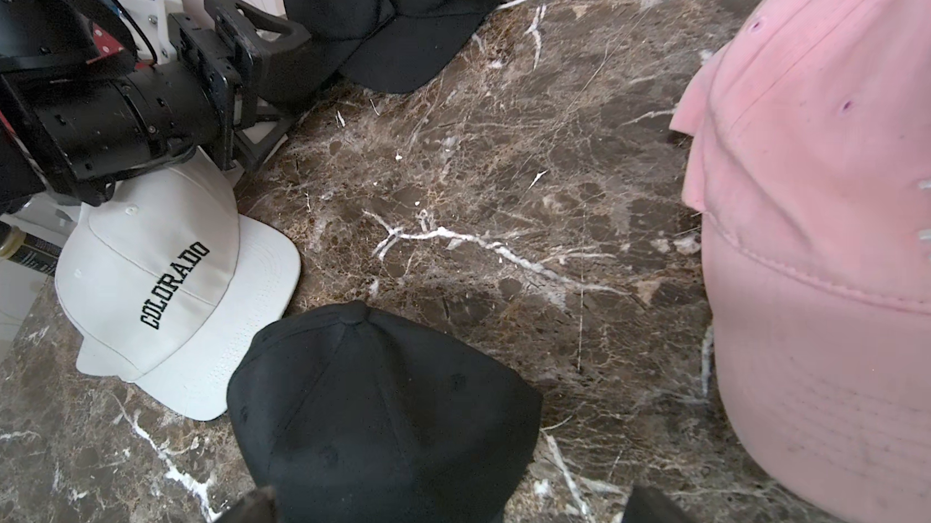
Q1. To centre the pink cap seen at [831, 113] in the photo, should the camera be panned right or left?
A1. right

Q2. Which vertical rule-of-thirds line is the pink cap seen at [831, 113] nearer to: right or left?
A2. right

Q3. Once the picture is rotated 180 degrees, which would have the larger top-origin y pixel value, the black cap seen at [384, 424] or the pink cap seen at [831, 113]?
A3. the pink cap

